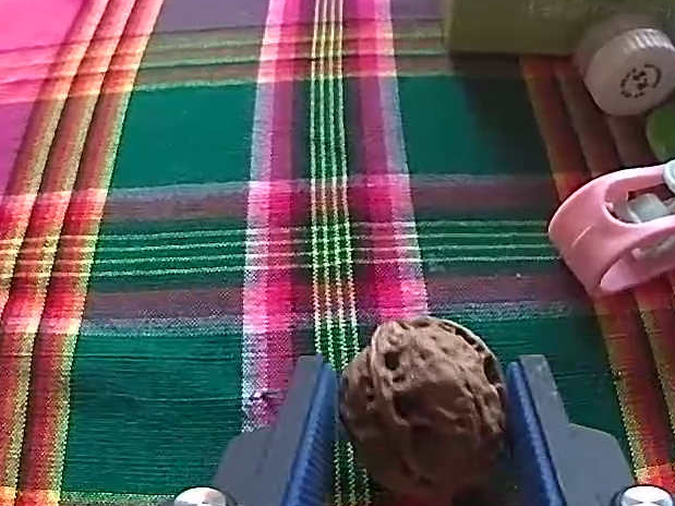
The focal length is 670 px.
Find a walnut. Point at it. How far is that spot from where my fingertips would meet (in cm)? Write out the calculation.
Where the fingertips would meet: at (417, 380), depth ≈ 13.1 cm
Walnut: at (421, 406), depth ≈ 10.3 cm
Forward = object depth − fingertip depth = 10.3 − 13.1 = -2.8 cm
Right of the fingertips ≈ 0.1 cm
Down from the fingertips ≈ -0.3 cm
Total distance = √(forward² + right² + down²) = √((-2.8)² + 0.1² + (-0.3)²) = 2.8 cm
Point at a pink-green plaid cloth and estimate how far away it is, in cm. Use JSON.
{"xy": [119, 155], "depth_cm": 16.1}
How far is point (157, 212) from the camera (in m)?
0.151
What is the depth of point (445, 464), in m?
0.103
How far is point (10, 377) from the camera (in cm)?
12.1
